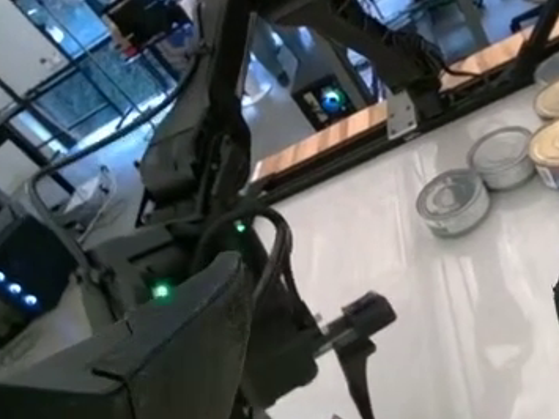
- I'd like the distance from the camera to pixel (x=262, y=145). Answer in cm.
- About 331.2 cm.
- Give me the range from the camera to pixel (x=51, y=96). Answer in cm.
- About 513.4 cm.
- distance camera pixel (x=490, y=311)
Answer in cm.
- About 49.1 cm.
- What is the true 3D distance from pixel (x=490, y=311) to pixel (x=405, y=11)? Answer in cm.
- About 297.2 cm.
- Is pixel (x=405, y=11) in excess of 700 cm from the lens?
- Nope.
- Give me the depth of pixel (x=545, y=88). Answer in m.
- About 0.614 m.
